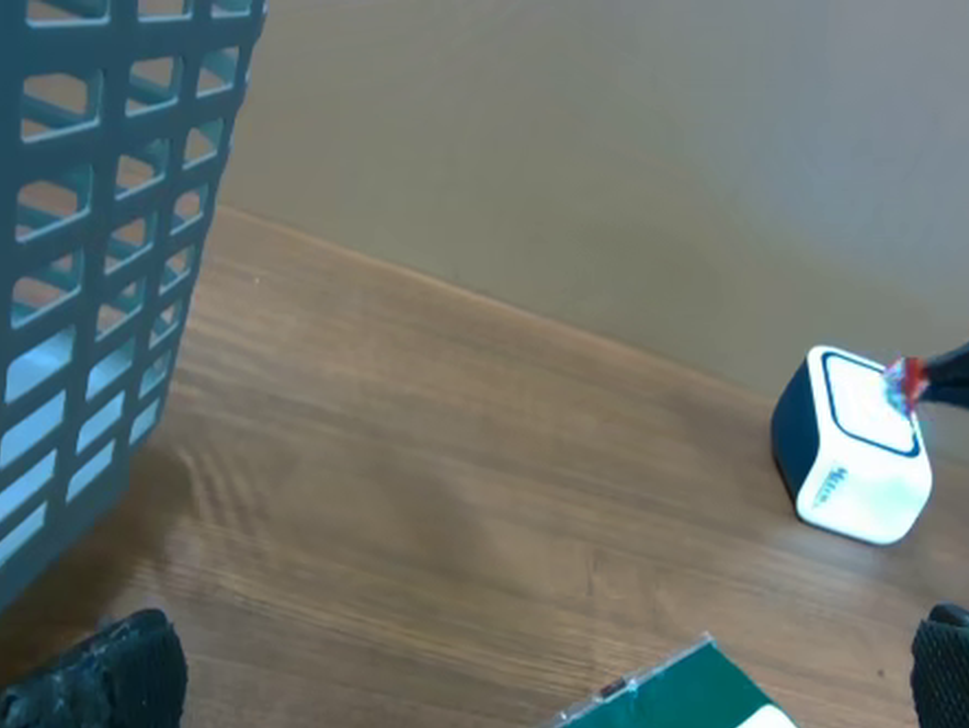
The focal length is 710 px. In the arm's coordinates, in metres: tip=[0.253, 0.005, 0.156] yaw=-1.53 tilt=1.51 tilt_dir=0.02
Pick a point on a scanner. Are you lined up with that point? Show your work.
Scanner: pixel (856, 448)
Spot straight below the gripper: below the picture
Gap right in the picture ≈ 0.253 m
Gap up in the picture ≈ 0.328 m
Picture right, in the arm's axes = (cos(yaw), sin(yaw)) = (cos(-1.53), sin(-1.53)) = (0.041, -0.999)
Picture up, in the arm's axes = (-sin(yaw), cos(yaw)) = (0.999, 0.041)
Move = gap right × picture right + gap up × picture up = 0.253 × (0.041, -0.999) + 0.328 × (0.999, 0.041) = (0.338, -0.239) m
New position = tip + move = (0.253, 0.005) + (0.338, -0.239) = (0.591, -0.234) m
Length of the move = √(0.338² + (-0.239)²) = 0.414 m
Lined up (within 0.02 m)? 0.414 ≥ 0.02, so no
